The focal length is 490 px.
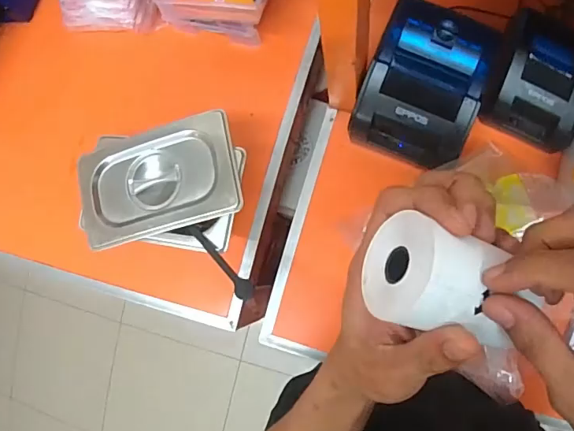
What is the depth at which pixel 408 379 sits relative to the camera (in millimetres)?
217

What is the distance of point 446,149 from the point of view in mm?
528

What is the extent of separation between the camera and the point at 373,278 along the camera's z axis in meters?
0.22

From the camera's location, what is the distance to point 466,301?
192 millimetres

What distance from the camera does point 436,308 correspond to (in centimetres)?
18.9

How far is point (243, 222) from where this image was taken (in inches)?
22.63

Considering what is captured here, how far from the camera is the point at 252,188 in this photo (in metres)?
0.58

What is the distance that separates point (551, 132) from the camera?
1.666 feet

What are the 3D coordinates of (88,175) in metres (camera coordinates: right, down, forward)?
(-0.220, -0.052, 0.509)

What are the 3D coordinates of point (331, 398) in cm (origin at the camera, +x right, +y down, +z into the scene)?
(2.7, 11.2, 28.3)

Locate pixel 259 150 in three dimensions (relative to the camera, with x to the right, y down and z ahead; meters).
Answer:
(-0.034, -0.079, 0.589)

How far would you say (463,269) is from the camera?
7.49 inches
